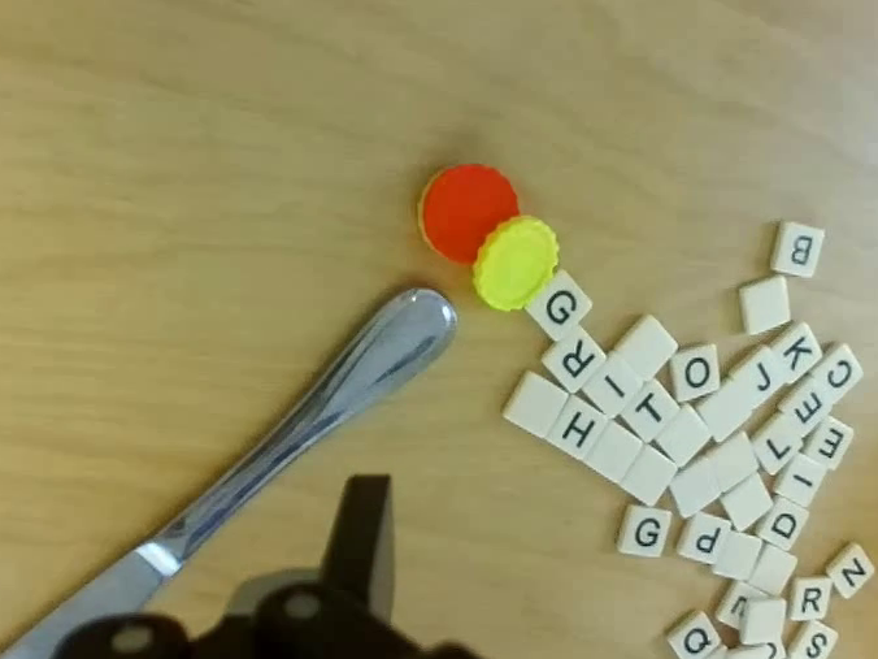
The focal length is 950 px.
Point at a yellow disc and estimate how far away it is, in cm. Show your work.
Position in the image: (517, 261)
Edges: (480, 300), (549, 225)
Size in pixels = √((549 - 480)² + (300 - 225)²) = 102 px
Physical size ≈ 3.3 cm
Distance from the camera = focal length · physical size / size in pixels = 950 · 3.3 / 102 = 30.7 cm
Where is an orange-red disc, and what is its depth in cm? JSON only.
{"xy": [465, 211], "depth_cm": 30.1}
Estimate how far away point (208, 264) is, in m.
0.288
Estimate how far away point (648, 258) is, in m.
0.341
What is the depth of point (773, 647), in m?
0.397
